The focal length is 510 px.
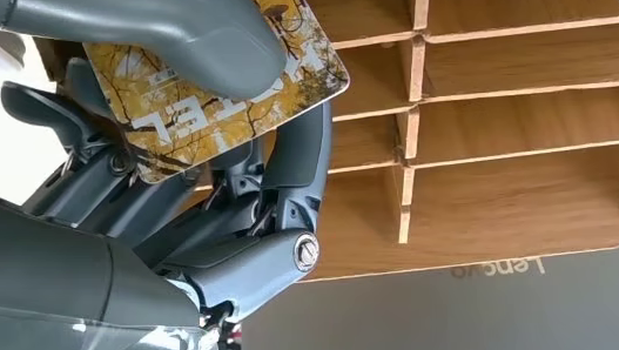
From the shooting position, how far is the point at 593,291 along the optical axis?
32.9cm

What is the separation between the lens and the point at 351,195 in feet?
0.83

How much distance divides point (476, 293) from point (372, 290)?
0.06m

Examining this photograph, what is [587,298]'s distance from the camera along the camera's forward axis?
12.85 inches

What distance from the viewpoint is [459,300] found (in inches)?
12.84

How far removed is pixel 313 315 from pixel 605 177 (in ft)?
0.60

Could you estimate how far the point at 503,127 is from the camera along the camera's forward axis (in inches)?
7.98

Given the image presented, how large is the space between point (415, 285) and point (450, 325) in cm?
3.0

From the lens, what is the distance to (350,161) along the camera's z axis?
7.92 inches

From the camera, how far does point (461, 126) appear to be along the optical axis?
0.662 feet

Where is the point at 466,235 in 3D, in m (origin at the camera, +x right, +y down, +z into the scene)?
(0.073, 0.028, 0.246)

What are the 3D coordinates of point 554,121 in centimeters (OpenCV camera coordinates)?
(9.6, -2.1, 20.6)

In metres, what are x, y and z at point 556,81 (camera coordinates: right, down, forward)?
(0.084, -0.032, 0.177)

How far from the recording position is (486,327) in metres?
0.32

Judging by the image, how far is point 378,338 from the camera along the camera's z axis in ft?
1.05
